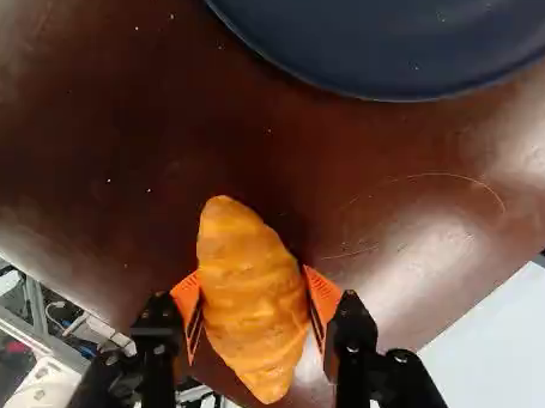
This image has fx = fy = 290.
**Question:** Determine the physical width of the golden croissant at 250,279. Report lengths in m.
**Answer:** 0.058 meters.

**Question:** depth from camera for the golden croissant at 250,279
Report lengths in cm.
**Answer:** 15.2 centimeters.

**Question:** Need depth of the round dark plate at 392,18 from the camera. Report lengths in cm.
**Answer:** 14.2 centimeters.

